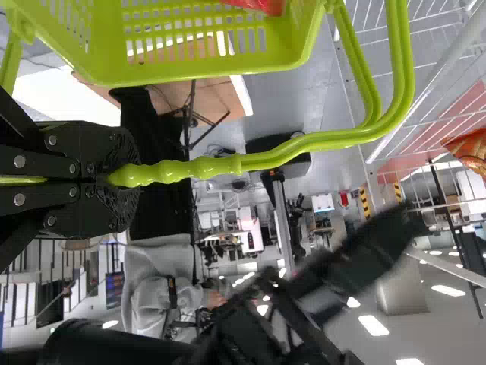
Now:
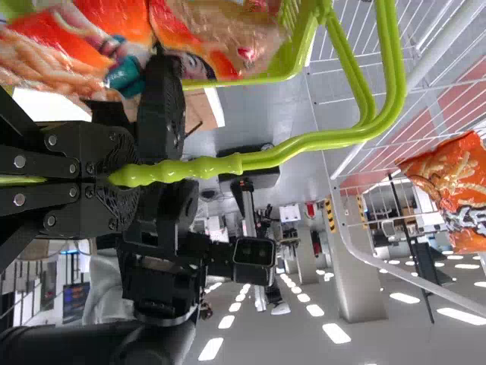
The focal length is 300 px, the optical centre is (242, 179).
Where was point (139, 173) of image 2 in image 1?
moved
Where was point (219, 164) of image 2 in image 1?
moved
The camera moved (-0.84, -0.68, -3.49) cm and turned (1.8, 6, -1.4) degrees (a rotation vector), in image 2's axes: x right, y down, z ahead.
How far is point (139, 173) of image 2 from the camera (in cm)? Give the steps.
Match in image 1: it moved, so can't triangulate
Estimated depth: about 15.8 cm
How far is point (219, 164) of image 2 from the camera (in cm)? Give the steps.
Match in image 1: it moved, so can't triangulate
Estimated depth: about 15.6 cm
